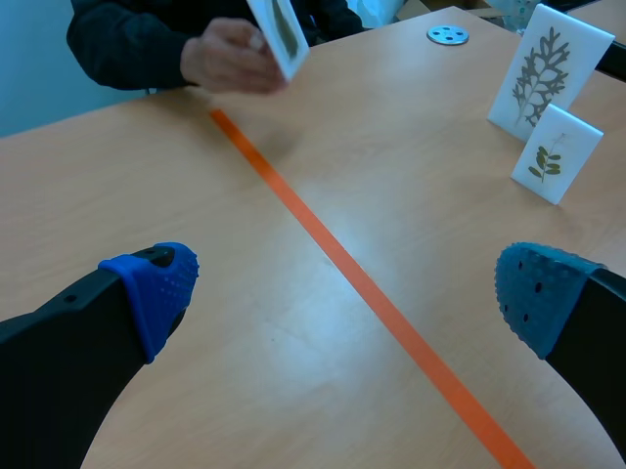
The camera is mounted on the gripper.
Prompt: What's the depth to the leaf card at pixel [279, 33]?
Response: 38 centimeters

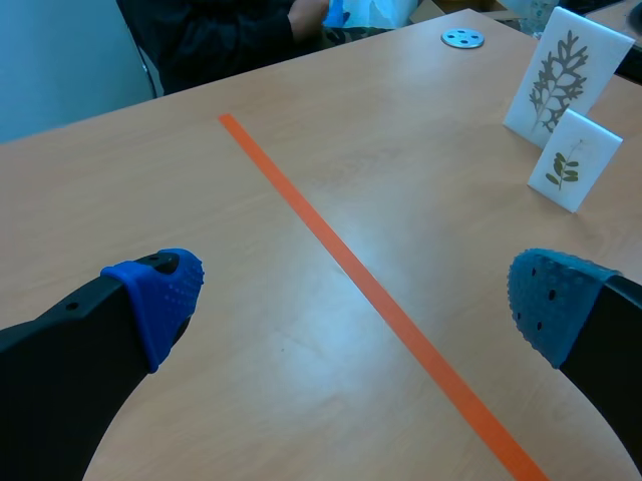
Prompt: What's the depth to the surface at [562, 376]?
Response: 32 centimeters

